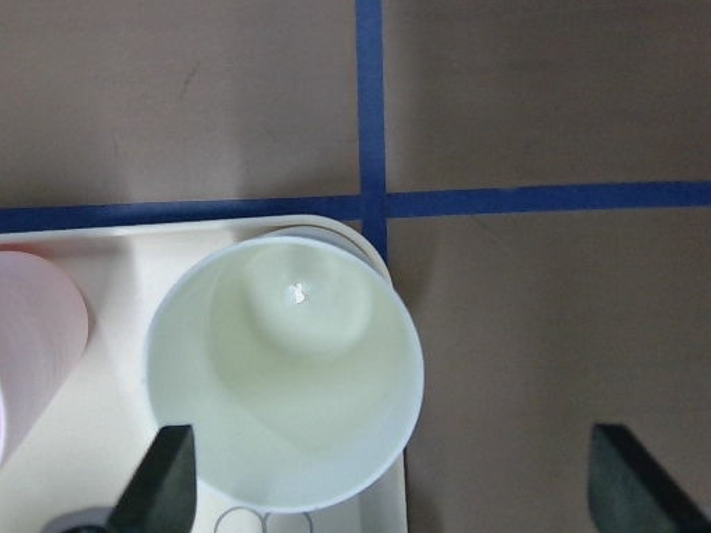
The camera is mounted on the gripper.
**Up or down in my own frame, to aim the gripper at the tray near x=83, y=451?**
down

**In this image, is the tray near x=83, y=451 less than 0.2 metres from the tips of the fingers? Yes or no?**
yes

